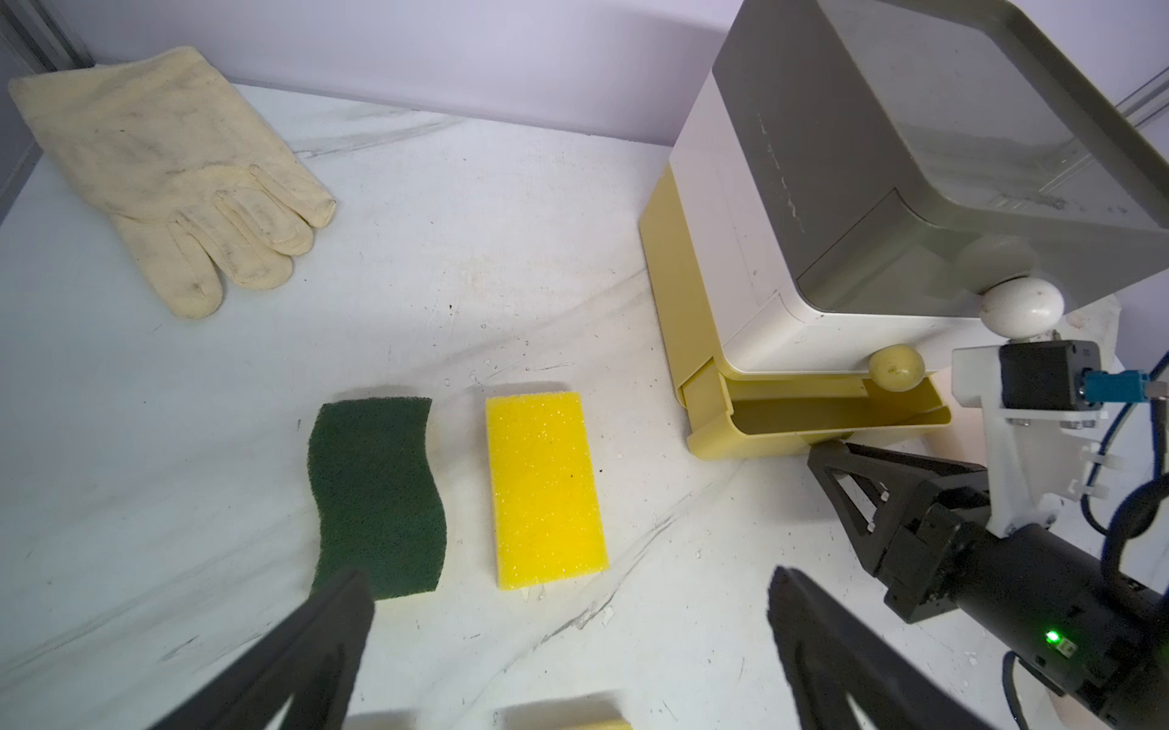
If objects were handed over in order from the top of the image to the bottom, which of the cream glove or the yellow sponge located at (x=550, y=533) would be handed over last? The yellow sponge.
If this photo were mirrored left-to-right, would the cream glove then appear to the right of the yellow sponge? Yes.
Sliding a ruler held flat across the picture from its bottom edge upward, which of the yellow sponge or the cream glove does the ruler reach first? The yellow sponge.
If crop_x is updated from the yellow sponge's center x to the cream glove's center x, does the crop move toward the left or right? Left.
